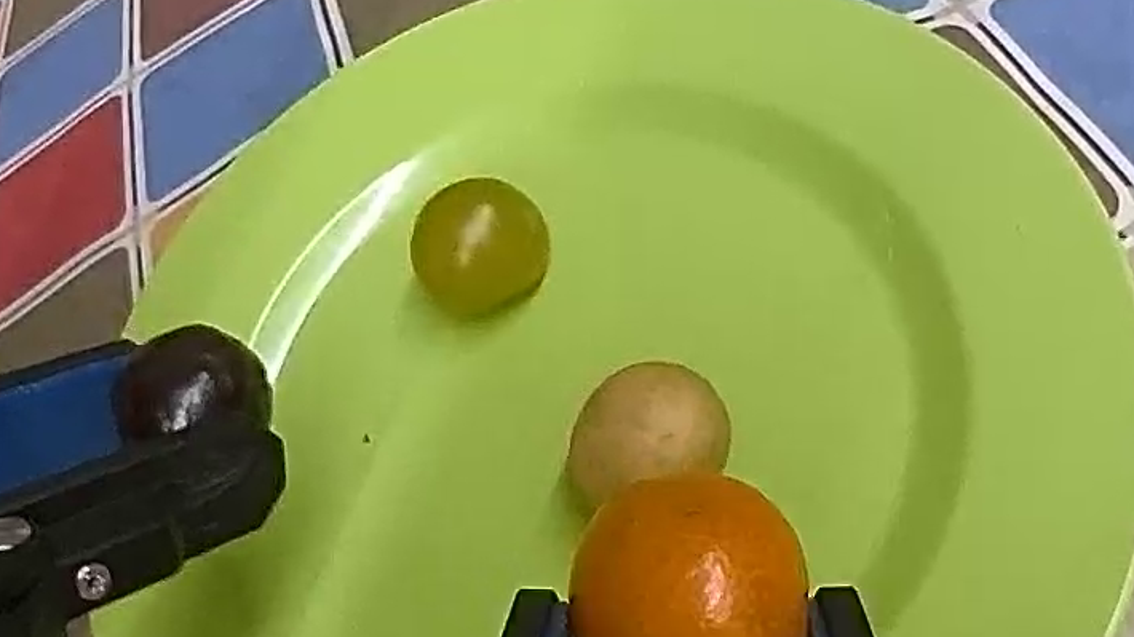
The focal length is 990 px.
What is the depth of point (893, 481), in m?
0.176
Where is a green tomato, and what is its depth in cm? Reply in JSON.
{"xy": [478, 235], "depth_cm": 19.8}
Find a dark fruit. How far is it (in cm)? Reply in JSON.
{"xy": [186, 379], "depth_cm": 13.9}
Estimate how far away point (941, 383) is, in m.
0.179
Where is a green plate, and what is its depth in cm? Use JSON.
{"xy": [780, 184], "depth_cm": 21.2}
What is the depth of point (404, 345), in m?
0.213
